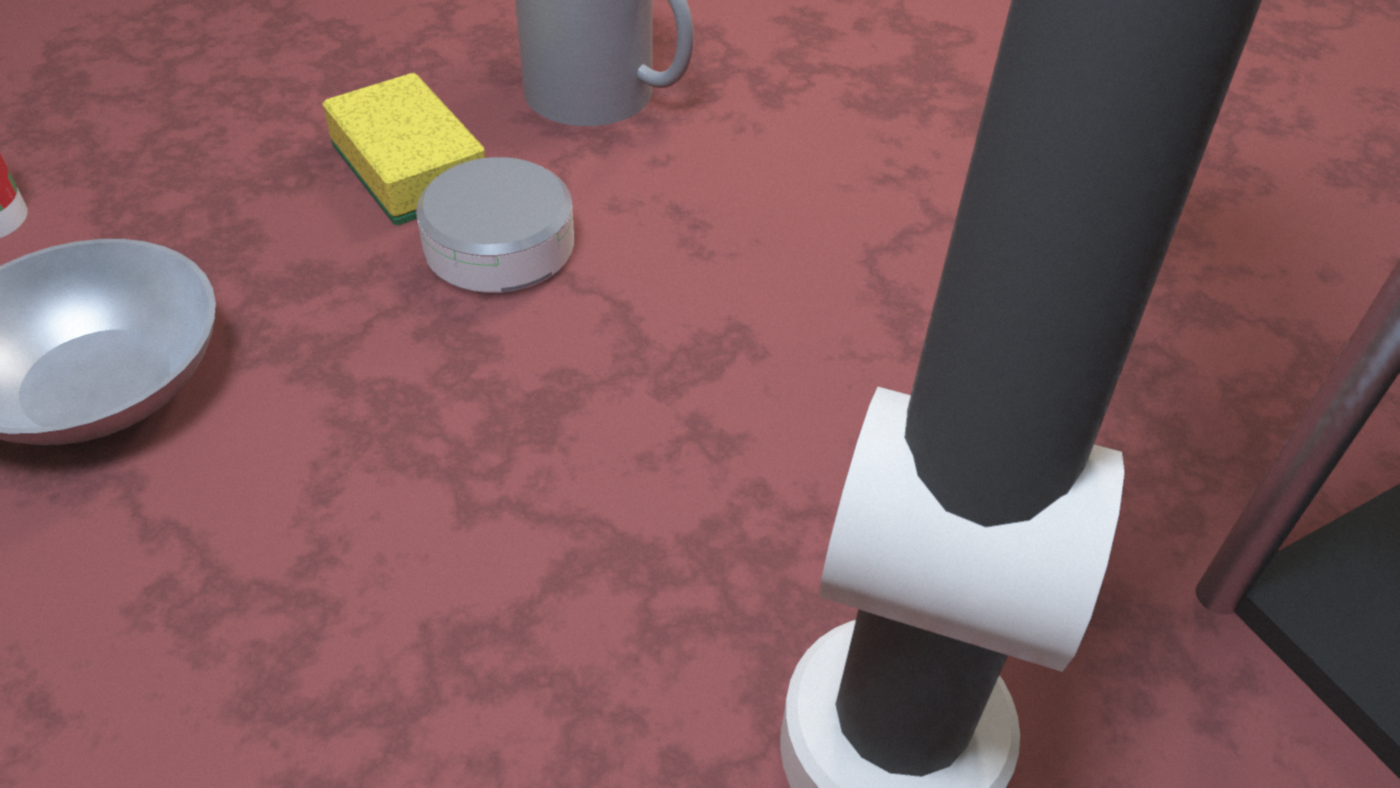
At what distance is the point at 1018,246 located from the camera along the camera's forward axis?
276 millimetres

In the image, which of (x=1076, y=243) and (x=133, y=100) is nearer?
(x=1076, y=243)

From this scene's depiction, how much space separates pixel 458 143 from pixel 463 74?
0.429 ft

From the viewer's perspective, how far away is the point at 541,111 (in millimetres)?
754

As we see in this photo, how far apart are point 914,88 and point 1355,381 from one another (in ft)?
1.453

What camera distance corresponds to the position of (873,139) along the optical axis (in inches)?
29.55

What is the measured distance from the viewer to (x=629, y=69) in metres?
0.733

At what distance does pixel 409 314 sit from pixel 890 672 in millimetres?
356

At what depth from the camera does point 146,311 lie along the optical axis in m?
0.607

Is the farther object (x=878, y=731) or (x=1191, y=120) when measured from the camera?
(x=878, y=731)

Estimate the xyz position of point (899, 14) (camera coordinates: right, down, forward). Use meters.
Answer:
(0.147, -0.280, 0.859)

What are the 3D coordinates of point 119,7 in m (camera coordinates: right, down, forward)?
(-0.414, -0.276, 0.830)

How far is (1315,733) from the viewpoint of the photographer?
477 mm

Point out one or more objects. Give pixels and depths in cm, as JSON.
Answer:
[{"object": "sponge", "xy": [398, 141], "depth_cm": 67.7}, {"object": "bowl", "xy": [97, 337], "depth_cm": 60.2}]

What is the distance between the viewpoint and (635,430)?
576 millimetres

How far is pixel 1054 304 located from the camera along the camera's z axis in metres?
0.279

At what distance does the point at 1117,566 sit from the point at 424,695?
311 mm
